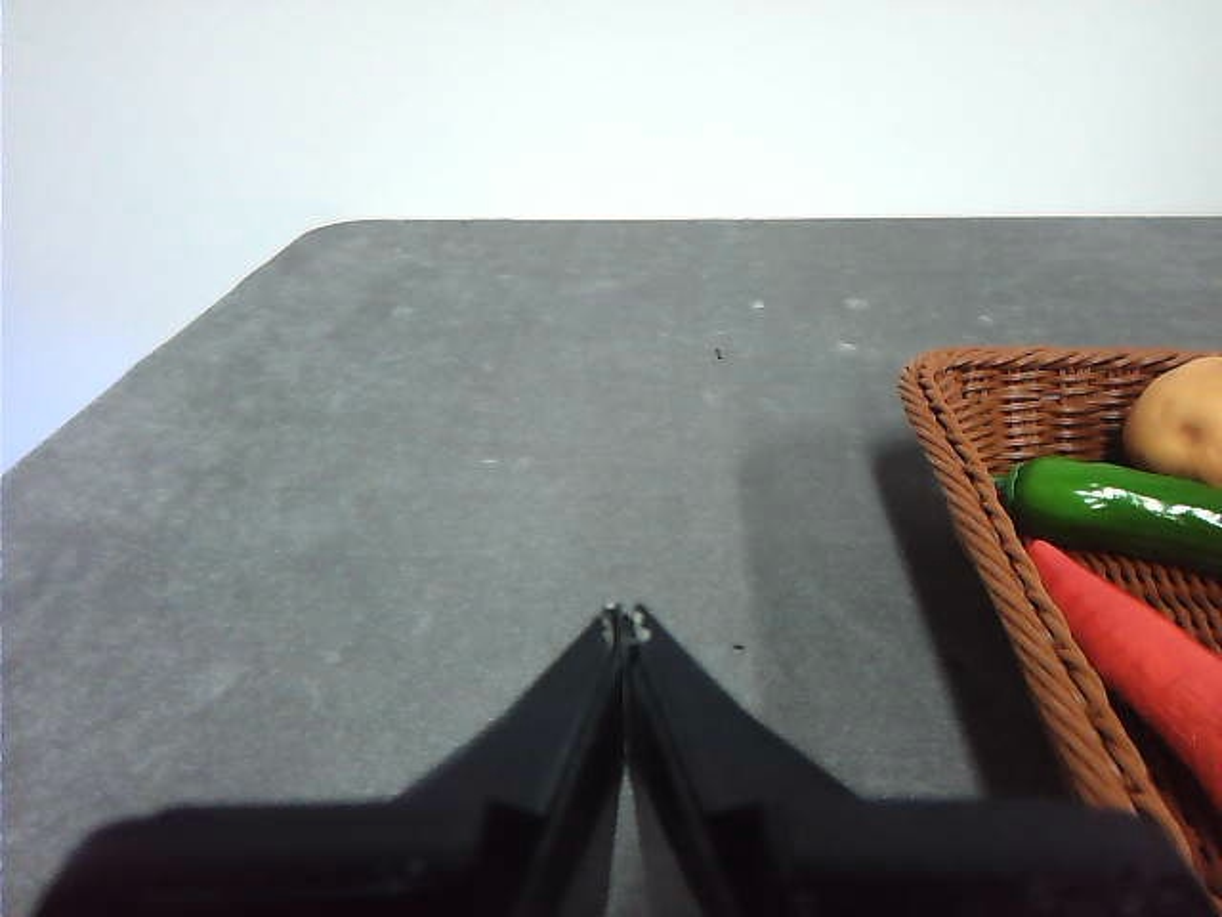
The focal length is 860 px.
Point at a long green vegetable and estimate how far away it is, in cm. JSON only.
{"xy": [1117, 511], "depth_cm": 31.5}
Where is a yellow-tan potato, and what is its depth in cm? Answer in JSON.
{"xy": [1184, 419], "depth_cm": 32.2}
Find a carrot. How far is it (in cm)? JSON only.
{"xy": [1144, 660], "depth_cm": 24.5}
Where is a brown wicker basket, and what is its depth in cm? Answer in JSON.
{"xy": [1001, 572], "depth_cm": 24.2}
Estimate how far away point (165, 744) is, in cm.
27.5
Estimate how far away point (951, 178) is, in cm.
72.1
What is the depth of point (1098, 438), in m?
0.37
